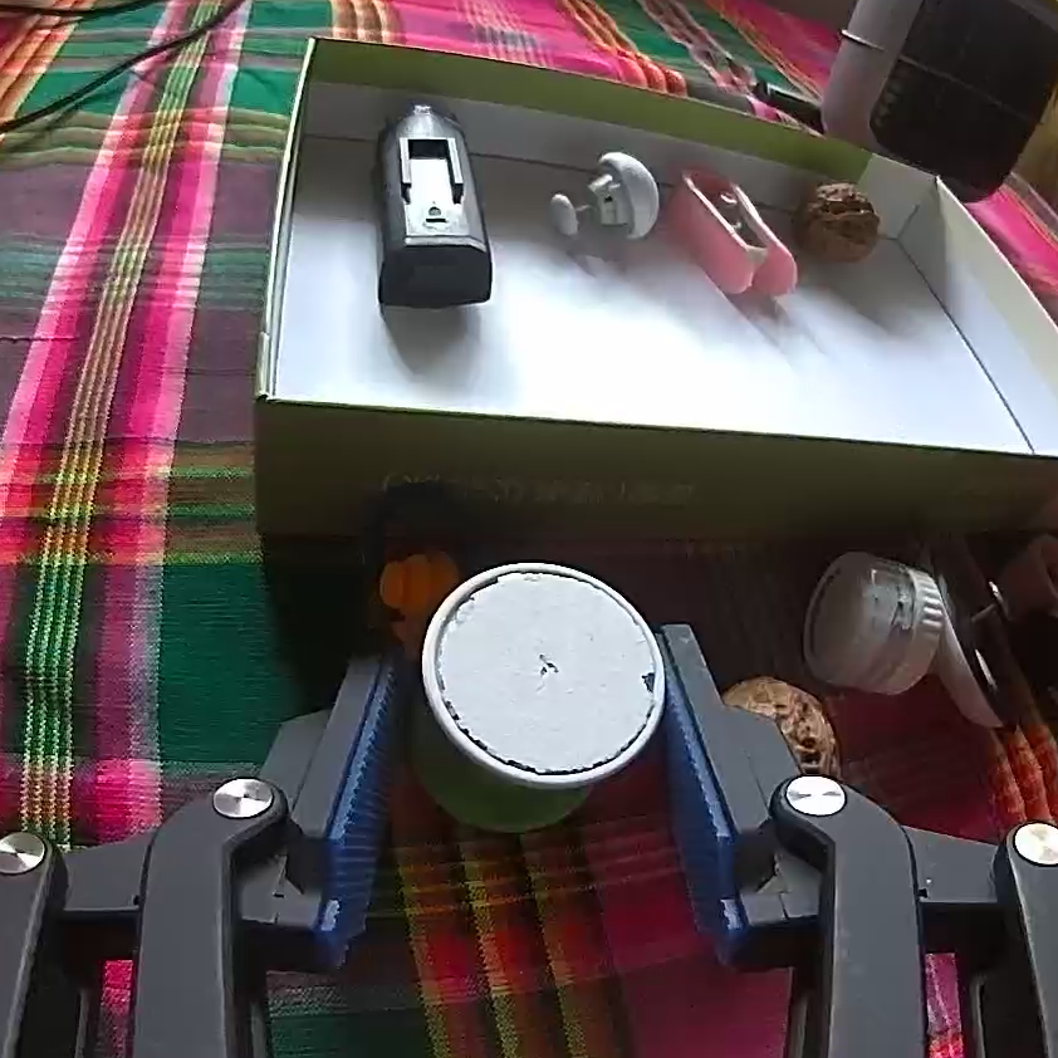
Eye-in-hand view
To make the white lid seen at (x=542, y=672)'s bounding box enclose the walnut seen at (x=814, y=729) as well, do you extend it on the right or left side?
right
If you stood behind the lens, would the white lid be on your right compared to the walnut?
no
